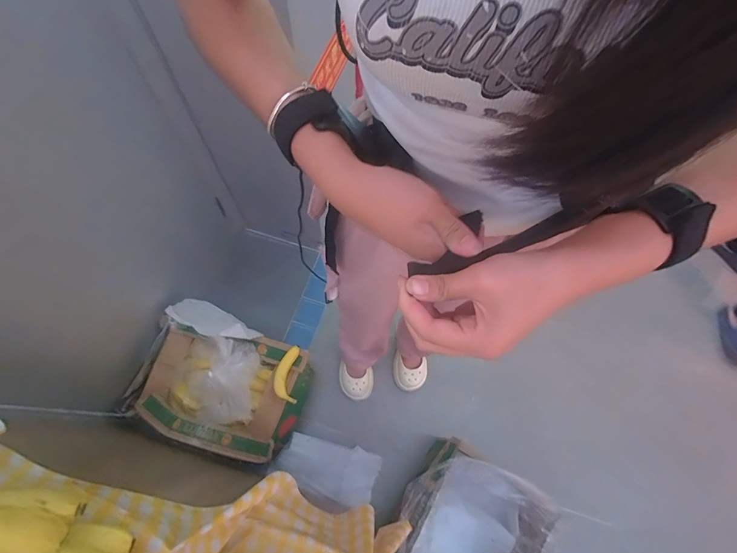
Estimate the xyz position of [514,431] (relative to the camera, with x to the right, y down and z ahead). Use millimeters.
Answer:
(563, 598, 1372)

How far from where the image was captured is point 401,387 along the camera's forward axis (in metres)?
1.20

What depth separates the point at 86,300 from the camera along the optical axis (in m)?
0.96

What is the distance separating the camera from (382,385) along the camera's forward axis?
1.31m

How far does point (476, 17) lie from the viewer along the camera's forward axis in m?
0.16

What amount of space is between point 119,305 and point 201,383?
379mm

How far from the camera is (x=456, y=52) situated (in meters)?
0.17

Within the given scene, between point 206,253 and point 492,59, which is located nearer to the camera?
point 492,59

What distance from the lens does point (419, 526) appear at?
2.897 ft

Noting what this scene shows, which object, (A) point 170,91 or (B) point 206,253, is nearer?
(A) point 170,91

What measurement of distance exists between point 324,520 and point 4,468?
1.674ft

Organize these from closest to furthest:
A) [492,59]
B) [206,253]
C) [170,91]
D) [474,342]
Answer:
[492,59]
[474,342]
[170,91]
[206,253]

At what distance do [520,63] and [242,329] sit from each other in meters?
1.02

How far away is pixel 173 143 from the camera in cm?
105.9

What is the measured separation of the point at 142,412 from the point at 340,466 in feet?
1.99

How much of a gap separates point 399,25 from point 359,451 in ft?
3.98

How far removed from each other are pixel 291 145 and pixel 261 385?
928mm

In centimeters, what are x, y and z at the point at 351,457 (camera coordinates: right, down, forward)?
(-5.4, 58.5, 114.8)

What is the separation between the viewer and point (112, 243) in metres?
1.00

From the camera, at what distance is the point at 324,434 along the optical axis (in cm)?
118.1

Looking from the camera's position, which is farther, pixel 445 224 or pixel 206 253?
pixel 206 253

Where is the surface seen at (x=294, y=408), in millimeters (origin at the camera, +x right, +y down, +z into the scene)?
(-225, 404, 1089)

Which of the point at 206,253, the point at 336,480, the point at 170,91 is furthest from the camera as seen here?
the point at 206,253
